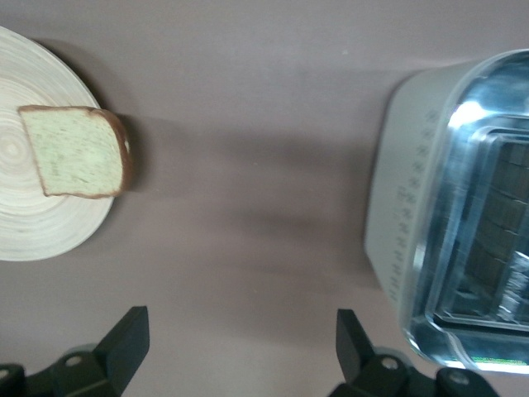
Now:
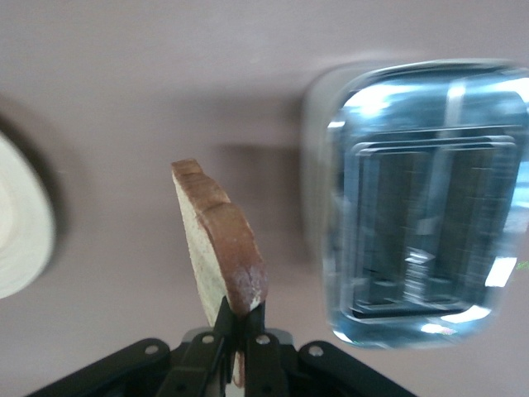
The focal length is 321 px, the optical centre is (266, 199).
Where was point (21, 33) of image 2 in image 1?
out of view
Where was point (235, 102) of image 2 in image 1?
[317, 93]
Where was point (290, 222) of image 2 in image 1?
[349, 225]
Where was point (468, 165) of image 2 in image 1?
out of view
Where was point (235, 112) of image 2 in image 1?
[314, 103]
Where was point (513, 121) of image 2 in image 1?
out of view
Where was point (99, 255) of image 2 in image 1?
[146, 230]
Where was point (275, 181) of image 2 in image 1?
[341, 180]
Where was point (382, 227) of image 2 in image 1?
[485, 226]
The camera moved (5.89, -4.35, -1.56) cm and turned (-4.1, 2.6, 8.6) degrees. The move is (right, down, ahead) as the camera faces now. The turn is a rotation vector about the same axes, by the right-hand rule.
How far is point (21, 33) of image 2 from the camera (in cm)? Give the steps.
Same point in image 1: out of view, so can't triangulate
Estimated depth ≈ 36.1 cm
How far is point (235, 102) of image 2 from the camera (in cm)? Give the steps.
Same point in image 1: (317, 93)
Lens distortion: small
With the camera's turn undone = (317, 93) rotated by (4.1, -2.6, -8.6) degrees = (285, 62)
Parallax in x = 285 − 235 = 50 px
Pixels from centre = 285 − 266 = 19 px
Depth = (focal length × move right − pixels from centre × move ahead) / parallax = (321 × 5.89 − 19 × (-1.56)) / 50 = (1890.69 − (-29.64)) / 50 = 1920.33 / 50 = 38.4 cm
